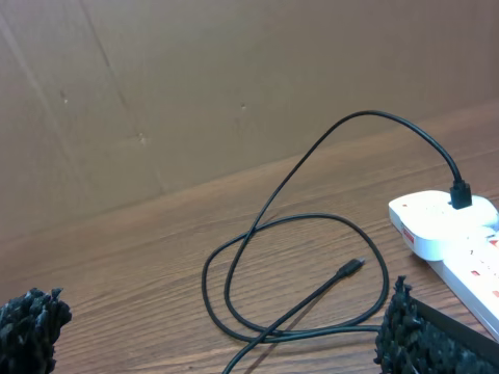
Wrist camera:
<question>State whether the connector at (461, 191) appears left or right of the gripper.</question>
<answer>right</answer>
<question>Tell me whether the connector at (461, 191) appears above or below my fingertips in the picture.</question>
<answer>In the picture, the connector at (461, 191) is above the fingertips.</answer>
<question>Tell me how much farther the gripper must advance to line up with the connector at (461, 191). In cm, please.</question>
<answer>Around 17.9 cm forward.</answer>
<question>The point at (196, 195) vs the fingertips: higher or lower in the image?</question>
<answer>In the image, the point at (196, 195) appears higher than the fingertips.</answer>
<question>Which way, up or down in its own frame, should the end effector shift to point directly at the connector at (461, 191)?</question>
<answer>Go down.</answer>
